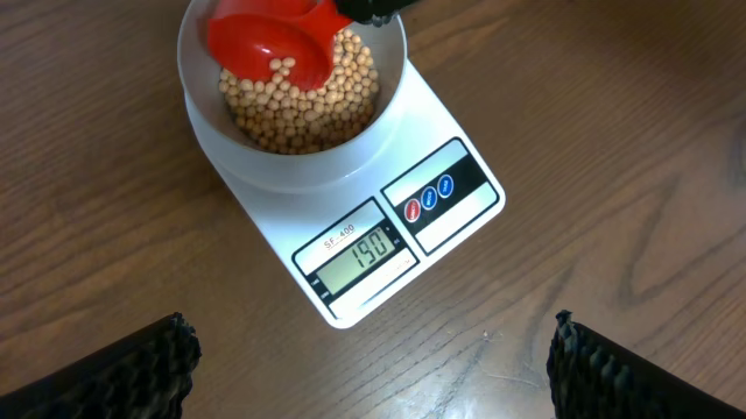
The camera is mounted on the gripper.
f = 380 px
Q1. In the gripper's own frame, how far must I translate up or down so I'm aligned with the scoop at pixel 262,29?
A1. Up: 7.1 centimeters

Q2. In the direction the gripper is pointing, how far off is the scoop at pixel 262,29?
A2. 13.9 centimeters

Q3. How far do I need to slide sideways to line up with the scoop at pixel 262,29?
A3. Left: 5.6 centimeters

